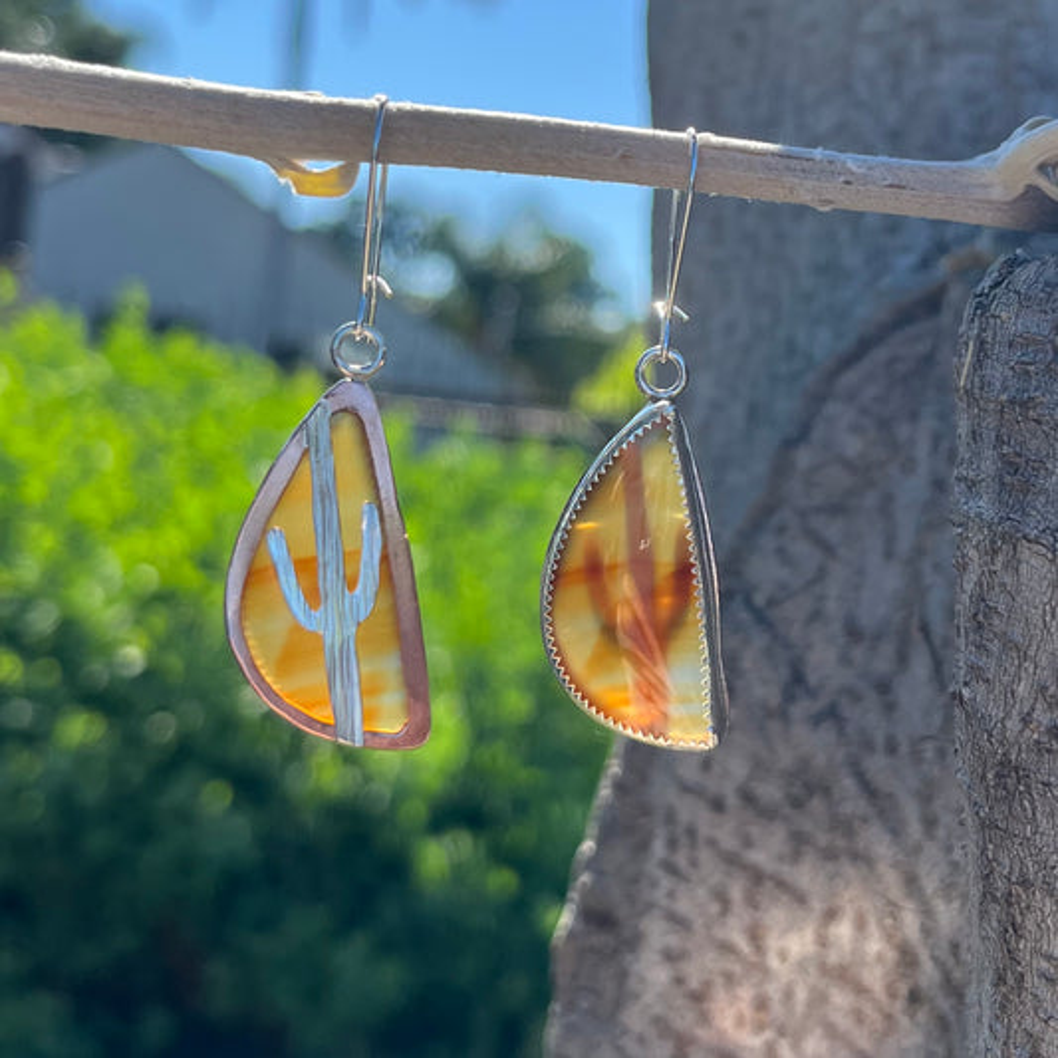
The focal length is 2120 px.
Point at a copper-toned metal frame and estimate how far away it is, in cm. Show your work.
Position in the image: (396, 562)
Edges: (320, 399), (364, 745)
Apparent size = √((364 − 320)² + (745 − 399)²) = 349 px
Physical size ≈ 3.0 cm
Distance from the camera = focal length × physical size / apparent size = 2120 × 3.0 / 349 = 18.2 cm
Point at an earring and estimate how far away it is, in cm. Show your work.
Position in the image: (338, 554)
Edges: (326, 733), (380, 96)
Apparent size = √((380 − 326)² + (733 − 96)²) = 639 px
Physical size ≈ 5.5 cm
Distance from the camera = focal length × physical size / apparent size = 2120 × 5.5 / 639 = 18.2 cm
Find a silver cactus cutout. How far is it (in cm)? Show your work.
Position in the image: (332, 580)
Edges: (316, 405), (348, 743)
Apparent size = √((348 − 316)² + (743 − 405)²) = 340 px
Physical size ≈ 2.9 cm
Distance from the camera = focal length × physical size / apparent size = 2120 × 2.9 / 340 = 18.1 cm
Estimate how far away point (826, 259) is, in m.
0.22
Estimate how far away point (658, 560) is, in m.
0.18
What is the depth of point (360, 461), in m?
0.18
